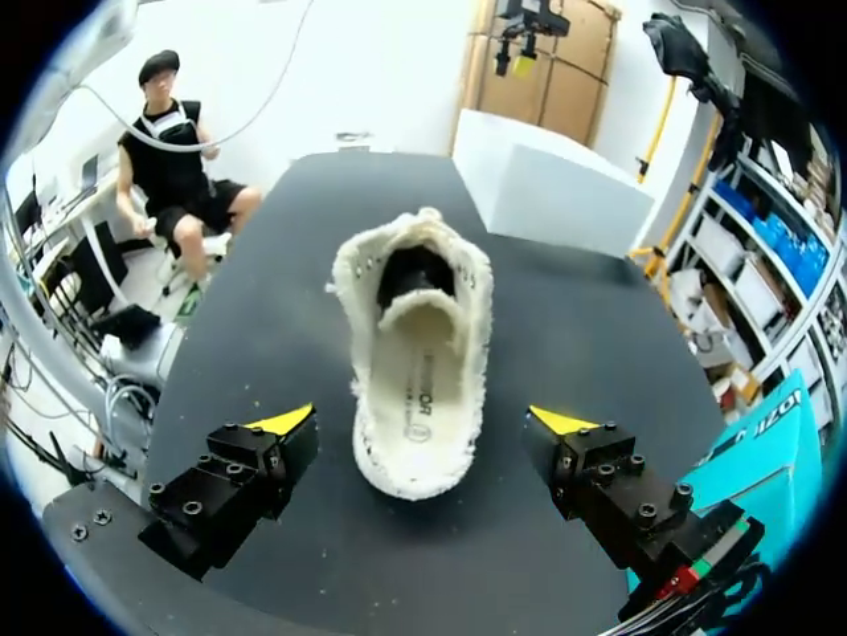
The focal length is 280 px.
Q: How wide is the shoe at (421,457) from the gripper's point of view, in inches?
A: About 3.0in.
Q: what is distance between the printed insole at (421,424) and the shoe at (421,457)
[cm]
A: About 2.3cm.
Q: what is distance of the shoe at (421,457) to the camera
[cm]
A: About 15.2cm.
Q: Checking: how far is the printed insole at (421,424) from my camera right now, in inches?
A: About 6.7in.
